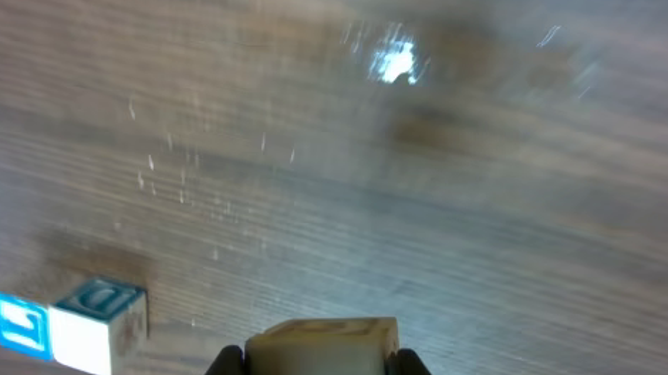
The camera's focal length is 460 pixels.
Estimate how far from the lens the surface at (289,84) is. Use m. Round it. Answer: 0.18 m or so.
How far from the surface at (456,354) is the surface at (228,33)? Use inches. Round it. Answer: That's roughly 6 in.
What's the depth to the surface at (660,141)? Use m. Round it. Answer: 0.15 m.
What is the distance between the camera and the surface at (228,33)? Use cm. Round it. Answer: Roughly 18 cm from the viewpoint.
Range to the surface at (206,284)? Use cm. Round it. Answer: I'd say 22 cm.
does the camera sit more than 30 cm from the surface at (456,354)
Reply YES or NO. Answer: NO
